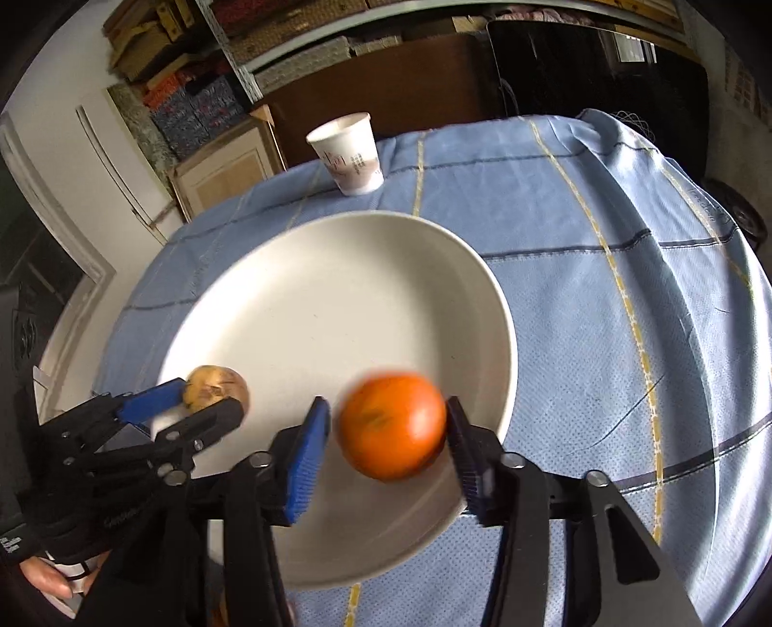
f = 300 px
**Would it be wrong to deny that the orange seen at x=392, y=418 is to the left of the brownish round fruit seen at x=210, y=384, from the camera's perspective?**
no

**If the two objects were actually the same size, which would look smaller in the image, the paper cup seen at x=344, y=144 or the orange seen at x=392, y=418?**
the paper cup

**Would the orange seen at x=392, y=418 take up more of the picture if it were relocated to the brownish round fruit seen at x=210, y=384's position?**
no

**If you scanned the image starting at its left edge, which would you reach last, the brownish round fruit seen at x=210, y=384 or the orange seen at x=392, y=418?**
the orange

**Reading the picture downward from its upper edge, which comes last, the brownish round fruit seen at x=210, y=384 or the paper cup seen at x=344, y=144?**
the brownish round fruit

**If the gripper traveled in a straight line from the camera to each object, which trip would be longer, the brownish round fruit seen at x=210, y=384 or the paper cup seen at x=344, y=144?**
the paper cup

